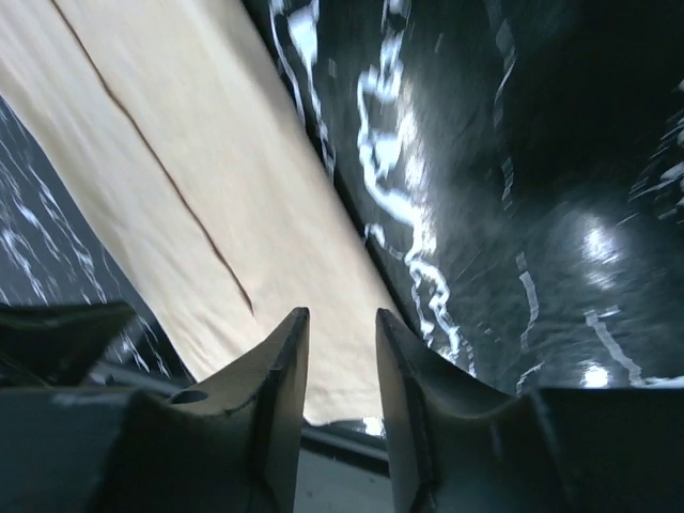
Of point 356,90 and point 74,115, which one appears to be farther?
point 74,115

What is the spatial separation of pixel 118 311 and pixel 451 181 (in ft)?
0.895

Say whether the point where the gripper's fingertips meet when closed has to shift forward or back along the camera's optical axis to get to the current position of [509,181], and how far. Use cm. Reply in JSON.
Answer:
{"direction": "forward", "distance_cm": 2.2}

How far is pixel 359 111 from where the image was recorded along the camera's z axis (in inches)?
7.46

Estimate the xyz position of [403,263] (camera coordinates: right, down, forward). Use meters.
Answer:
(0.029, 0.001, 0.216)

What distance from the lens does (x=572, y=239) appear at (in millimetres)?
170

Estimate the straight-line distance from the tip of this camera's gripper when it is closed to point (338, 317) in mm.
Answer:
105

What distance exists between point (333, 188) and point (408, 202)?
4.1cm

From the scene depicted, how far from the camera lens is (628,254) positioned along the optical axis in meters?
0.162

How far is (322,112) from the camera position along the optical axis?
199mm

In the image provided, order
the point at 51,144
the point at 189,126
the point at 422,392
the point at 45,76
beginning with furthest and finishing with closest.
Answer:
the point at 51,144, the point at 45,76, the point at 189,126, the point at 422,392

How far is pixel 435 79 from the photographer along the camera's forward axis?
0.548 ft

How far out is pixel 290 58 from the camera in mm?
194

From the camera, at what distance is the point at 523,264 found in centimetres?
18.5

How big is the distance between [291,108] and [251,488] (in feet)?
0.583

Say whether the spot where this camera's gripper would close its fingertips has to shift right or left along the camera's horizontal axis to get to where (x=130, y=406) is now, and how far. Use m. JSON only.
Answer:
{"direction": "left", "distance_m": 0.017}

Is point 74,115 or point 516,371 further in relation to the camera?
point 74,115

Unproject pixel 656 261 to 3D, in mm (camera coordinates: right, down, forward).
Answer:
(119, 0, 159)

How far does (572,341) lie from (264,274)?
17.6 cm

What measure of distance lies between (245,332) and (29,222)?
27.8 cm

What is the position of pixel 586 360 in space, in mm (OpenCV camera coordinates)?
(111, 46, 192)

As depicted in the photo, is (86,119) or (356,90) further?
(86,119)

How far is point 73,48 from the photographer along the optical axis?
0.258 m

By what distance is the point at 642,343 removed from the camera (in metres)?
0.176

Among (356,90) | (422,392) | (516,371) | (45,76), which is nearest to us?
(422,392)

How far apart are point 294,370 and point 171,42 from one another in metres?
0.196

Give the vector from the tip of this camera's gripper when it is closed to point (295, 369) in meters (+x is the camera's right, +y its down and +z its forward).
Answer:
(-0.013, 0.011, -0.031)
